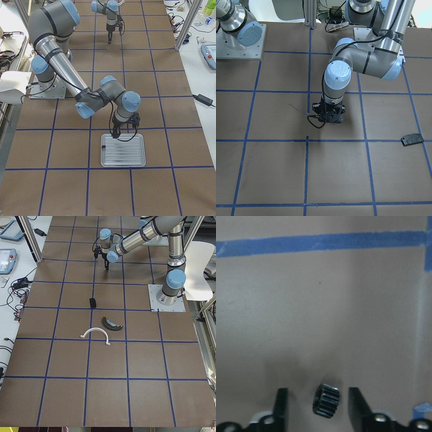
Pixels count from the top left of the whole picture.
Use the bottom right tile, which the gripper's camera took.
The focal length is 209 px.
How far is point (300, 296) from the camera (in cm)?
14.5
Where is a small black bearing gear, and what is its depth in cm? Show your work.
Pixel: (326, 400)
Opposite edges: (321, 416), (331, 386)
Size in pixels = sqrt((331 - 321)**2 + (416 - 386)**2) = 32 px
Actual size ~ 2.2 cm
Depth = focal length * actual size / size in pixels = 209 * 2.2 / 32 = 14.4 cm
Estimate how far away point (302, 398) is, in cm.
16.2
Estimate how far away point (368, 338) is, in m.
0.153
